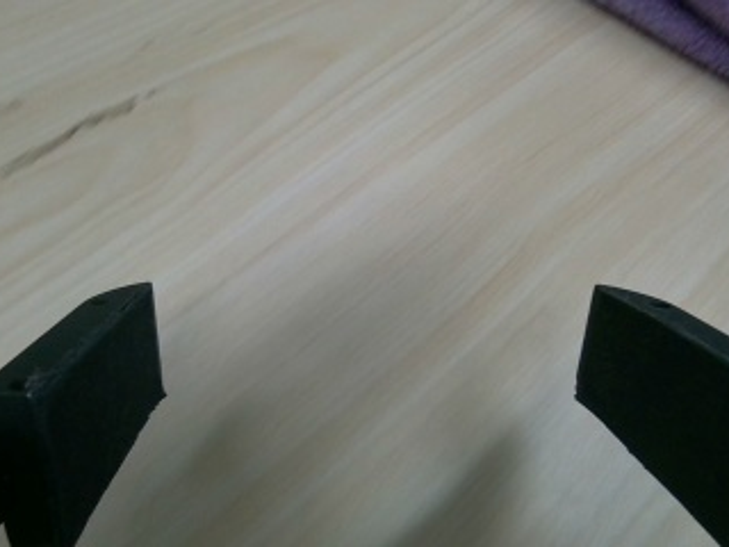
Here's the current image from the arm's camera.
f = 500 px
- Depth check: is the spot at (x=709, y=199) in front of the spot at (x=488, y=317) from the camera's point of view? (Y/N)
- N
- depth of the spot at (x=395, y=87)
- 17.0 centimetres
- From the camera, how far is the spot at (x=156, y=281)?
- 13.0 centimetres
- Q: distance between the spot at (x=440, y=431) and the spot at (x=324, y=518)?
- 3.3 centimetres
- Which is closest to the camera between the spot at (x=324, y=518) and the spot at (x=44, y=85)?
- The spot at (x=324, y=518)
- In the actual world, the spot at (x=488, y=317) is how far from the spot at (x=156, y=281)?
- 8.9 centimetres
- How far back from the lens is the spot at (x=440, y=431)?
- 11.8 centimetres
